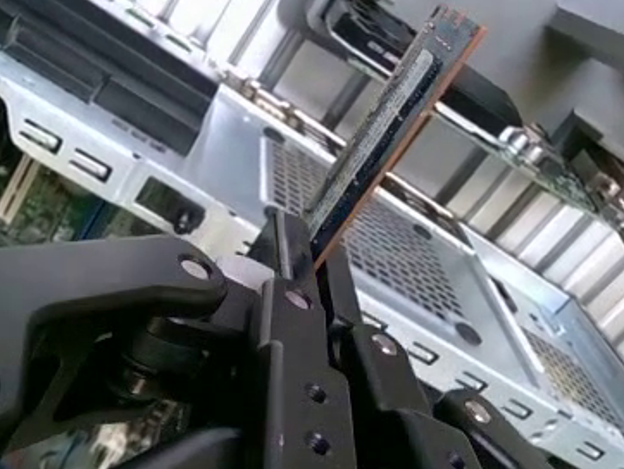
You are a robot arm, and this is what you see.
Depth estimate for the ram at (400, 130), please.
roughly 13.4 cm
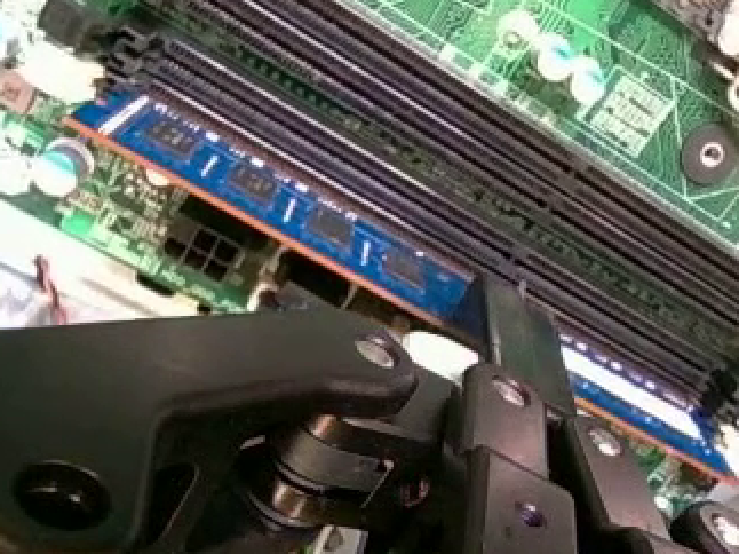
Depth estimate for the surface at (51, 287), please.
roughly 20.2 cm
